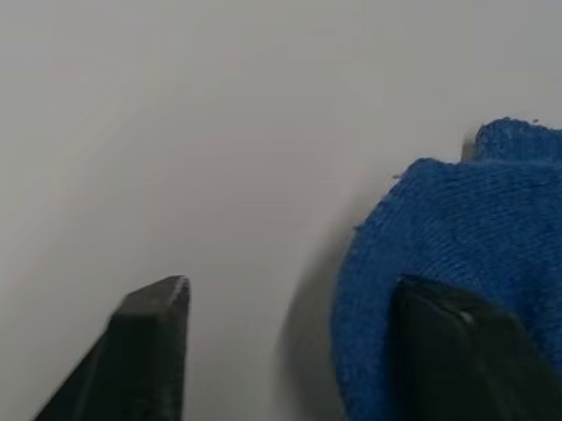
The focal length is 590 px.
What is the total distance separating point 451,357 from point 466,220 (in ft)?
0.124

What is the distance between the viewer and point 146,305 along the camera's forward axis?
80 mm

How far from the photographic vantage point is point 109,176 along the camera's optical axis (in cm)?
12.8

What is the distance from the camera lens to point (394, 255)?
3.90 inches

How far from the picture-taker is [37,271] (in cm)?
11.2

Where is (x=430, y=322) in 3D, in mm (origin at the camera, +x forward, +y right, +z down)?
(80, 20, 15)

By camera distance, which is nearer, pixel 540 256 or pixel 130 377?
pixel 130 377

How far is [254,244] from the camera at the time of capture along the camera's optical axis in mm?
121

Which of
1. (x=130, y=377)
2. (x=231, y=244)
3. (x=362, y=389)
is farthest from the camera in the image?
(x=231, y=244)

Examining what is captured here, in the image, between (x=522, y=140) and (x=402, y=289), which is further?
(x=522, y=140)

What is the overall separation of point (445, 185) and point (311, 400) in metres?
0.045

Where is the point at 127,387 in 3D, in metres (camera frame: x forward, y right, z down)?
(0.064, -0.017, 0.020)

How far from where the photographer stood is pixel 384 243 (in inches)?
3.90

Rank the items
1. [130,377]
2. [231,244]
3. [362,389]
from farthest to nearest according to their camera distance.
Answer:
[231,244], [362,389], [130,377]

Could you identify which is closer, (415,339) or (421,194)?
(415,339)

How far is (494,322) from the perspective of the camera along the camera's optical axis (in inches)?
2.91

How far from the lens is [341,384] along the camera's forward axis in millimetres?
86

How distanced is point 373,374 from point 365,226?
0.083ft

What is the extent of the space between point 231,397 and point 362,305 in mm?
29

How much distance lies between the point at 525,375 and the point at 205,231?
7.2 centimetres

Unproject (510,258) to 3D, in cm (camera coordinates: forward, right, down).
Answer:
(10.4, 3.9, 0.8)

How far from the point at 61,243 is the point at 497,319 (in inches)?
3.28

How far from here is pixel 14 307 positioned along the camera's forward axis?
0.350 ft
